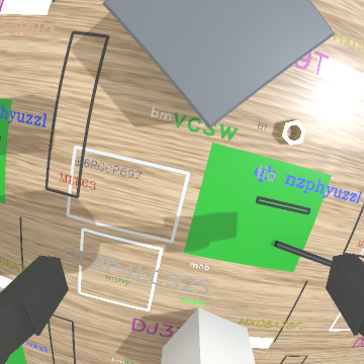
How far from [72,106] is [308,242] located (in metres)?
0.169

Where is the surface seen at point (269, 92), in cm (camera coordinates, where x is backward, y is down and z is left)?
(-14.3, -5.0, -4.8)

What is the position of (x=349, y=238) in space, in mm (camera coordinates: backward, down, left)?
(-165, 39, -115)

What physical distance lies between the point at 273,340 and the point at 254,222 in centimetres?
11.2

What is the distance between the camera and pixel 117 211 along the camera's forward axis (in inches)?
6.48

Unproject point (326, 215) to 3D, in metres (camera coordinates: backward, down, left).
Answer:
(-0.161, 0.022, -0.093)

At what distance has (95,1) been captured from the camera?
0.431 feet

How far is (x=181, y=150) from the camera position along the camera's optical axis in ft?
0.504

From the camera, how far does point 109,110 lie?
0.149 metres

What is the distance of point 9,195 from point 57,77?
0.281ft

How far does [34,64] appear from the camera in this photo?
0.466ft

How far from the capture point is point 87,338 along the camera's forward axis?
0.197 meters

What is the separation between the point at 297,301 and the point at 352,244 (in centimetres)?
5.9

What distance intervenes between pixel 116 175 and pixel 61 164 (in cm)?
3.6

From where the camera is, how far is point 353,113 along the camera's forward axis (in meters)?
0.143

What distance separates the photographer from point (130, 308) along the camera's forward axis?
0.607 ft

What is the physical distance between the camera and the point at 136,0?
8.0 centimetres

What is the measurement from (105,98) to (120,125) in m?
0.018
